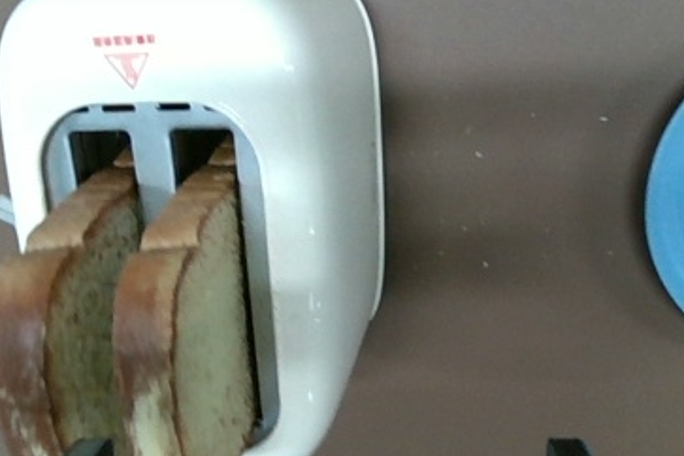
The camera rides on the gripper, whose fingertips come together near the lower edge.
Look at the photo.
**Question:** If we only count the gripper's forward direction, how far is the toaster located at 153,55 from the fingertips, in cm? Format: JSON
**Answer:** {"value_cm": 11.0}

**Question:** Should the gripper go up or down in the onboard camera view so it's aimed squarely at the toaster located at 153,55? Format: JSON
**Answer:** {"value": "up"}

**Question:** How far is the slice located at 57,400 from my fingertips, in cm? Format: JSON
**Answer:** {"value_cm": 11.5}

**Question:** Work out how far left or right the toaster located at 153,55 is from the claw. (in cm) Format: JSON Positive means left.
**Answer:** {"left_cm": 7.2}

